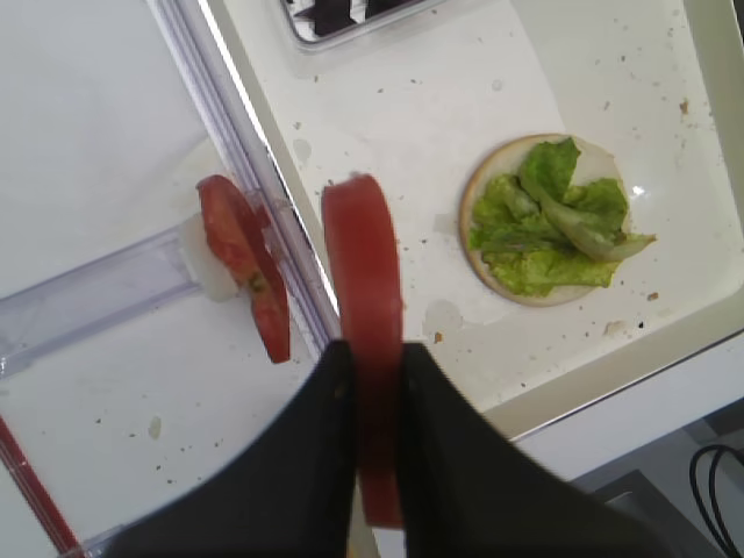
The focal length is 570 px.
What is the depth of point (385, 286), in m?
0.107
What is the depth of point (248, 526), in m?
0.057
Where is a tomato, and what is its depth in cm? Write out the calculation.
Position in the image: (236, 243)
Endpoints: (211, 176), (284, 360)
Apparent span = √((284 - 211)² + (360 - 176)²) = 198 px
Real span ≈ 8.9 cm
Depth = focal length × real span / apparent span = 570 × 8.9 / 198 = 25.6 cm
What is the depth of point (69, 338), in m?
0.292
